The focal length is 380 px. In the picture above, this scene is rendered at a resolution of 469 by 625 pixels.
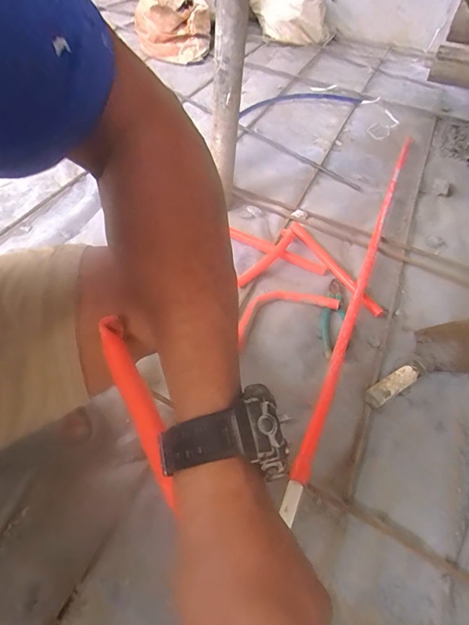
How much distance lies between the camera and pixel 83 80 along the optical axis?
0.669 ft

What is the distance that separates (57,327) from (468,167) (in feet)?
4.58

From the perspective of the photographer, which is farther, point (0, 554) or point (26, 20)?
point (0, 554)

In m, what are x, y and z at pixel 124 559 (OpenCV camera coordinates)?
(-0.149, 0.334, 0.515)

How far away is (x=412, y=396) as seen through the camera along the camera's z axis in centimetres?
68.2

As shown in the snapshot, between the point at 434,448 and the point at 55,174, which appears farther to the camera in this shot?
the point at 55,174

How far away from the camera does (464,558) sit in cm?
53.1

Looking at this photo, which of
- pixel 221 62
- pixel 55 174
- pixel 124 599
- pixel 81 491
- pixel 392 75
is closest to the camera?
pixel 124 599

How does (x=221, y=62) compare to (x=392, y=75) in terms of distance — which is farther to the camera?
(x=392, y=75)

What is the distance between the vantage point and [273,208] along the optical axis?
1000 millimetres

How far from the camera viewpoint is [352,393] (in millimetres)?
675

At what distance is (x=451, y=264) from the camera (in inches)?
36.56

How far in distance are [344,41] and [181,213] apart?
2.17m

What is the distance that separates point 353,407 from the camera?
0.67m

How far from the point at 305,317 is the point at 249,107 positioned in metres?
0.95

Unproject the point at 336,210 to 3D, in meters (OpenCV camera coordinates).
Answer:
(0.276, -0.278, 1.032)

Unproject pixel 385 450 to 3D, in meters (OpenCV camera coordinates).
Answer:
(0.248, 0.227, 0.627)

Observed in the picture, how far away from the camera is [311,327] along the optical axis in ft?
2.53

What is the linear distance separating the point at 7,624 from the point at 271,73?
183.4cm

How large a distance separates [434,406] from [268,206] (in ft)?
2.02

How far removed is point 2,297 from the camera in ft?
1.08

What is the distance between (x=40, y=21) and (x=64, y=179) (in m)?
0.97

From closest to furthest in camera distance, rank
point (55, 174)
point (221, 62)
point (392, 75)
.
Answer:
1. point (221, 62)
2. point (55, 174)
3. point (392, 75)
